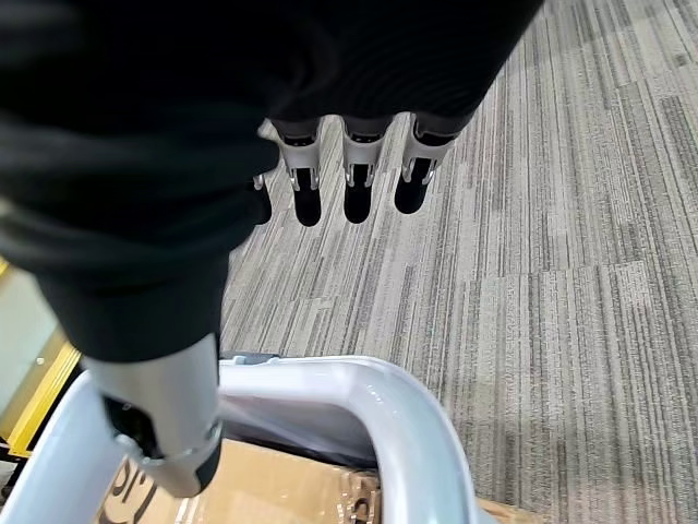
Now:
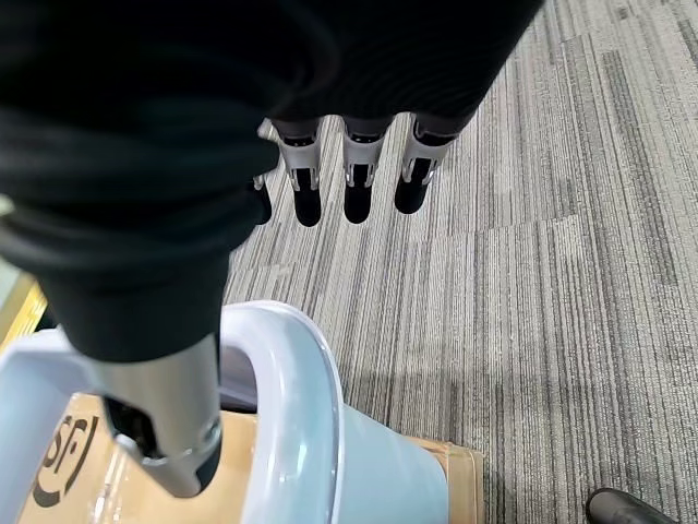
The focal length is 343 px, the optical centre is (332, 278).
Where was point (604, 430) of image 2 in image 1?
[683, 499]
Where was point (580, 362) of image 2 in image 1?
[653, 421]
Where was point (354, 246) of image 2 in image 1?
[398, 282]
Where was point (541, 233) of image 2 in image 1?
[603, 278]
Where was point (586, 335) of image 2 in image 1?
[658, 391]
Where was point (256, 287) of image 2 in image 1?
[297, 320]
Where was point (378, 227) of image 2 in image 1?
[424, 264]
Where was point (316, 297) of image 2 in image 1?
[358, 333]
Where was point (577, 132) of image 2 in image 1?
[637, 176]
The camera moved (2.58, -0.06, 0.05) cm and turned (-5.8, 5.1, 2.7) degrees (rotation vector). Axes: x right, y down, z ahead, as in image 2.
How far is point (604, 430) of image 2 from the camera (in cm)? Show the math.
In image 1: (683, 499)
Lens distortion: too large to triangulate
Depth ≈ 40.9 cm
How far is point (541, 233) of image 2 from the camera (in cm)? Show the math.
In image 1: (603, 278)
Lens distortion: small
With the camera's turn undone = (603, 278) rotated by (5.8, -5.1, -2.7) degrees = (557, 233)
Disparity in x = 557 - 541 = 16 px
Pixels from centre = 557 - 332 = 225 px
Depth = (focal length × move right - pixels from centre × move ahead) / disparity = (343 × 2.58 - 225 × 0.05) / 16 = (884.94 - 11.25) / 16 = 873.69 / 16 = 54.6 cm
